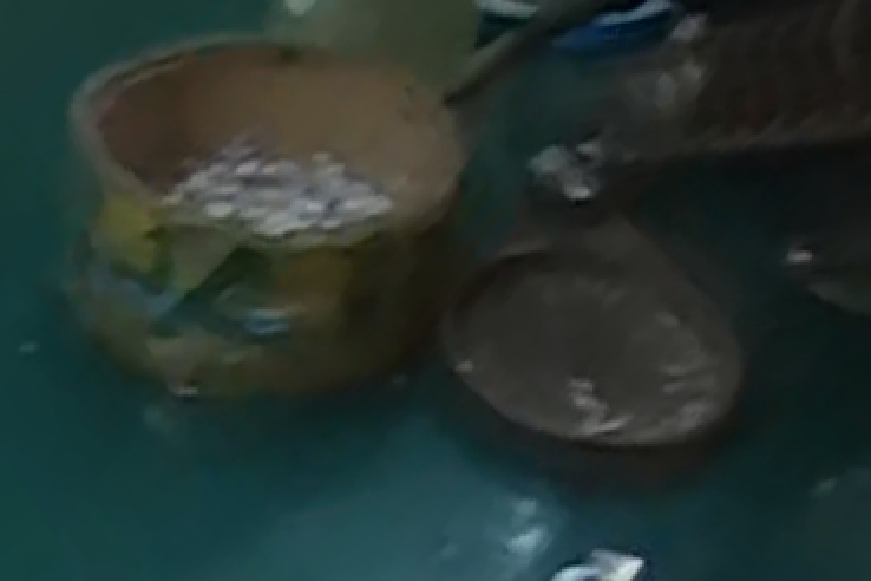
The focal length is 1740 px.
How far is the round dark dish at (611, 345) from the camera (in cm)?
38.7
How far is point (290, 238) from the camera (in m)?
0.377
